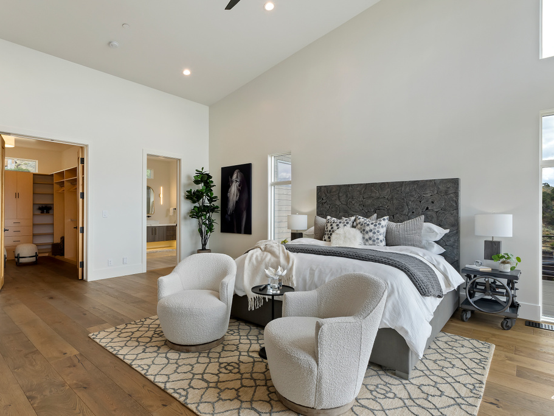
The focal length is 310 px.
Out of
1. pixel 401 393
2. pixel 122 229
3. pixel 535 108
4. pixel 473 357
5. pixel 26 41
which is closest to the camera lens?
pixel 401 393

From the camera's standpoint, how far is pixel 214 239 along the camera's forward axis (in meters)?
7.05

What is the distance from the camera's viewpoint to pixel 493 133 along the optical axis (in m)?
3.77

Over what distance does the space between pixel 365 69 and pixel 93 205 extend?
4.95m

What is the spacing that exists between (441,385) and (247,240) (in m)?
4.57

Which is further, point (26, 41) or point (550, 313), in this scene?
point (26, 41)

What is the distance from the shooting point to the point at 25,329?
117 inches

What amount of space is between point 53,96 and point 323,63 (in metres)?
4.37

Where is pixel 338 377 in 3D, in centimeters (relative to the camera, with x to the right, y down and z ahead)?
(34, 95, 175)

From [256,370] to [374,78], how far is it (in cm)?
425

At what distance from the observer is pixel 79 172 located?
5226mm

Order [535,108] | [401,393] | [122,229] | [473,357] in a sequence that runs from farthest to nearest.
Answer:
[122,229]
[535,108]
[473,357]
[401,393]

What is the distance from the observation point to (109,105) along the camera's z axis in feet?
17.8

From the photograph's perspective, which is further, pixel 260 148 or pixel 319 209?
pixel 260 148

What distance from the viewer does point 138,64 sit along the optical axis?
205 inches

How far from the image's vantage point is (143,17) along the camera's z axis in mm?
4149

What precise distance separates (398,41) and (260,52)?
7.36ft

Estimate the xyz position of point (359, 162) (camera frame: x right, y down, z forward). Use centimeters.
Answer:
(127, -71, 484)

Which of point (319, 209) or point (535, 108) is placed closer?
point (535, 108)

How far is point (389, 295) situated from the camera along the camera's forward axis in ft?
7.60

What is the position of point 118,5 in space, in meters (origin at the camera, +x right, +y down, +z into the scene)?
(-2.01, -2.56, 3.85)

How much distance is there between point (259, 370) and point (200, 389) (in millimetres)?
459

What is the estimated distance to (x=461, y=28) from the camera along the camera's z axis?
3.95m
